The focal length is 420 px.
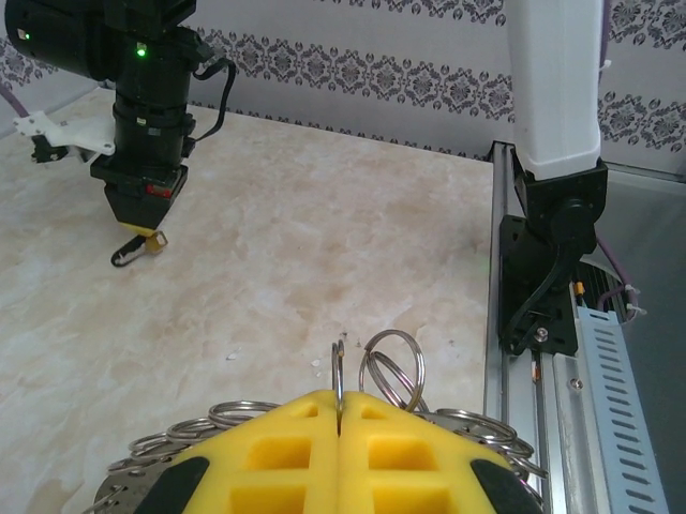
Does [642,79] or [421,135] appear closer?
[642,79]

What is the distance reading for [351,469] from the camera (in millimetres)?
62

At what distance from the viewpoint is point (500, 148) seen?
2.214ft

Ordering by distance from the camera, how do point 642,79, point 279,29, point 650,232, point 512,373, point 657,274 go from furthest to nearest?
point 279,29 > point 642,79 > point 650,232 > point 657,274 > point 512,373

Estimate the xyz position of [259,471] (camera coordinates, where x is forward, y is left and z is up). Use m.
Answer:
(0.062, 0.011, -0.031)

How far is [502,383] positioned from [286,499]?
34.7 centimetres

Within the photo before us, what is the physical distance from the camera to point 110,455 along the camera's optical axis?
0.986 feet

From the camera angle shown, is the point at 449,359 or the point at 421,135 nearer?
the point at 449,359

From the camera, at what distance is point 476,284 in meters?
0.45

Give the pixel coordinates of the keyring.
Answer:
(393,367)

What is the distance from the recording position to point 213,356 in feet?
1.20

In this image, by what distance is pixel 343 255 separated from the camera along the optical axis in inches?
18.51

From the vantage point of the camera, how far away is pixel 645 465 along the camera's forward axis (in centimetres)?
31.7

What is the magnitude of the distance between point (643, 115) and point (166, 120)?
641mm

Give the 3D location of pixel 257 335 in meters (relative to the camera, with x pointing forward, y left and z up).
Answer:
(0.384, 0.071, -0.068)

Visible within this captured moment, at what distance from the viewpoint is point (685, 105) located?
577mm

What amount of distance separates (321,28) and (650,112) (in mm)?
499

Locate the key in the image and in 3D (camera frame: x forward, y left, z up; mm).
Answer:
(130,256), at (437, 214, 4)

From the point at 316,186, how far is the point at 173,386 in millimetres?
318
